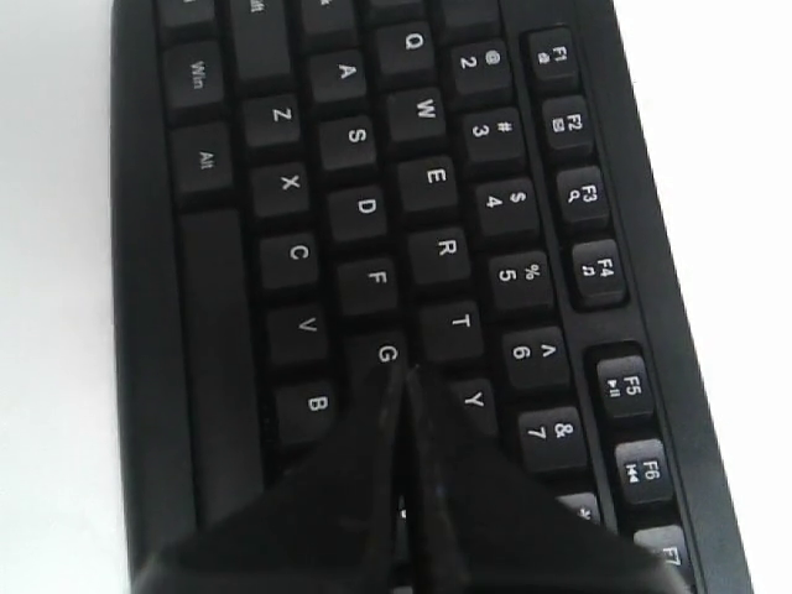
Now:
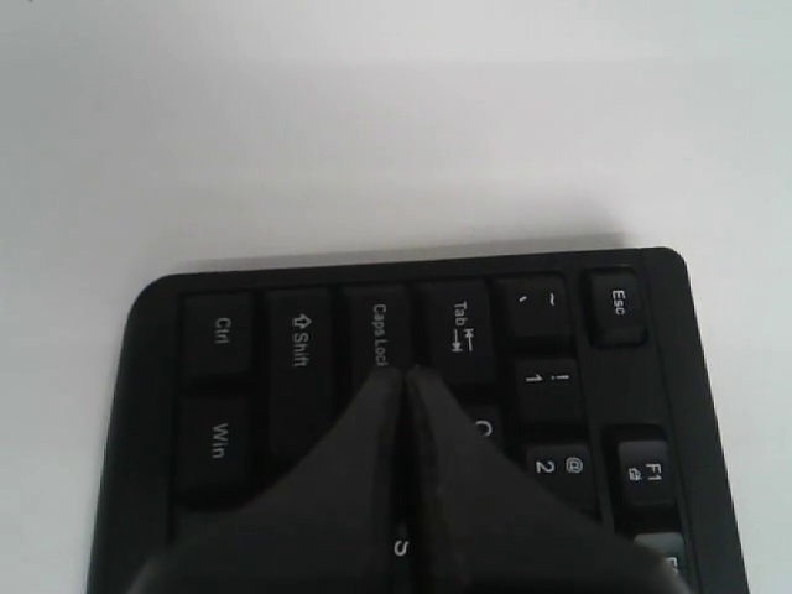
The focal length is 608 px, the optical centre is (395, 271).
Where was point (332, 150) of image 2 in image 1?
out of view
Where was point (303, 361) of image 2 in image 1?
[260, 9]
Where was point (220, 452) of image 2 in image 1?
[200, 85]
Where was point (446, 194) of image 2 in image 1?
out of view
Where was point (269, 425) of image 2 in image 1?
[236, 59]
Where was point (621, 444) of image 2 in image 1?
[532, 38]
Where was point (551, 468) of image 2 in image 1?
[473, 64]
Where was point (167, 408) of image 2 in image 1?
[153, 63]
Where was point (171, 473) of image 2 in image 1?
[163, 109]
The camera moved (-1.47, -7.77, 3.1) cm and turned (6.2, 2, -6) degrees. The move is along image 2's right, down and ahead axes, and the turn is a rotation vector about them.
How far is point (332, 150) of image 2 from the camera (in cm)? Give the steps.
Match in image 1: out of view, so can't triangulate
Depth ≈ 17.8 cm
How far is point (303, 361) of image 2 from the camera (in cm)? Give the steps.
Match in image 1: (260, 9)
Lens distortion: small
Without the rotation = (260, 9) rotated by (-6.2, -2, 6) degrees = (267, 69)
Parallax in y = 69 - 361 = -292 px
Pixels from centre = 69 - 271 = -202 px
Depth = (focal length × move down - pixels from centre × move ahead) / parallax = (608 × (-7.77) - (-202) × 3.1) / (-292) = (-4724.16 - (-626.2)) / (-292) = -4097.96 / (-292) = 14.0 cm
